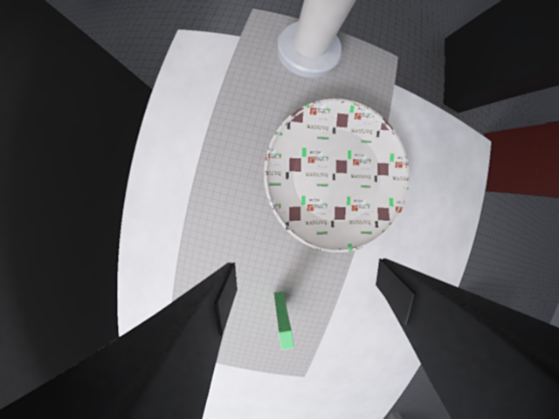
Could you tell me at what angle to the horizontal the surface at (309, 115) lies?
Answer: 28°.
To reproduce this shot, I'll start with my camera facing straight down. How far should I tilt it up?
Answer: 8°.
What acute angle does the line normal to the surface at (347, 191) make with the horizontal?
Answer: 90°.
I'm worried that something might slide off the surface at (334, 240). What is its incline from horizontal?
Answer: 27°.
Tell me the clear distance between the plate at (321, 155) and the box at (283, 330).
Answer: 8 centimetres.
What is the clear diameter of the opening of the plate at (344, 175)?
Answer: 19 centimetres.
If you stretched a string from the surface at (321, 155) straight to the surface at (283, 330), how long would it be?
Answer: 22 centimetres.
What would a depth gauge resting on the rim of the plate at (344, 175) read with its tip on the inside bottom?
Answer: 2 centimetres.
